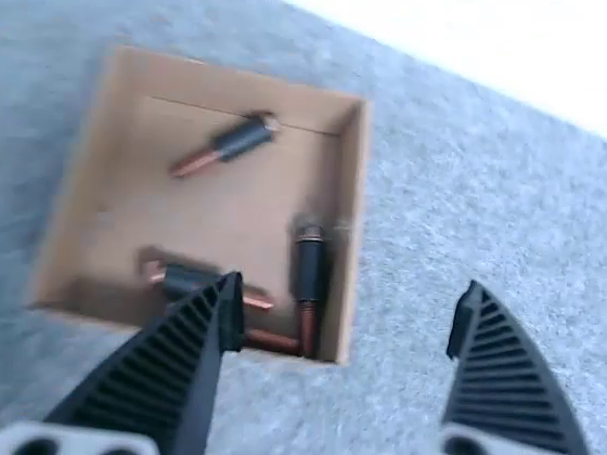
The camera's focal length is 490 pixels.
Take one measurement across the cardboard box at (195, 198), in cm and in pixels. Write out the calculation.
Real span ≈ 15.1 cm
Edge pixels: (66, 175), (360, 228)
Span in pixels = sqrt((360 - 66)^2 + (228 - 175)^2) = 299 px
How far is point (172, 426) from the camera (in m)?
0.081
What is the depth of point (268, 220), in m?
0.299
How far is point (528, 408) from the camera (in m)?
0.083
